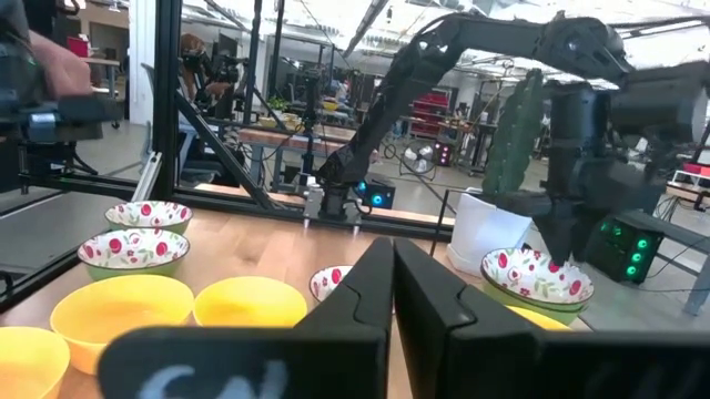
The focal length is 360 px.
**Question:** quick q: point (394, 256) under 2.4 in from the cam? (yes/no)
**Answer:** no

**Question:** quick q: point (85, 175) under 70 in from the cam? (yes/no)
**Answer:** yes

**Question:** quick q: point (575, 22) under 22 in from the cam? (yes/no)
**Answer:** yes

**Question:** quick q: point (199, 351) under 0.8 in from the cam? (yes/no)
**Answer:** no

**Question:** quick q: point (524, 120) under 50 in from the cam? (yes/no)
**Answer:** yes

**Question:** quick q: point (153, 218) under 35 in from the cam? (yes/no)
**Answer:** yes

